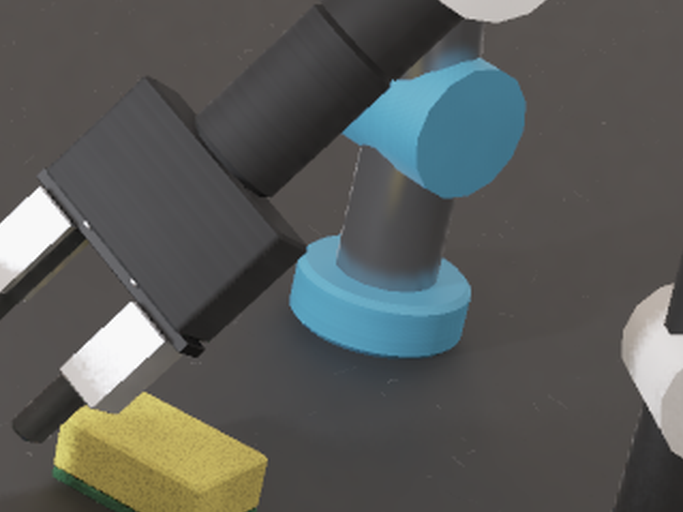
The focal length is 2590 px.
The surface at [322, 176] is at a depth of 177 cm.
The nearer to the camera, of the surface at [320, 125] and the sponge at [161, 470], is the surface at [320, 125].
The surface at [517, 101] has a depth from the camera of 150 cm.
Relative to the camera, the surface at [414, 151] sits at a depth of 147 cm.
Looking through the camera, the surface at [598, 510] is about 141 cm away.
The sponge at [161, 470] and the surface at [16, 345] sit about 20 cm from each other.
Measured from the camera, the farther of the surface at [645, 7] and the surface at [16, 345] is the surface at [645, 7].
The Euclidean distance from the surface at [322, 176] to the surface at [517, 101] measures 30 cm.
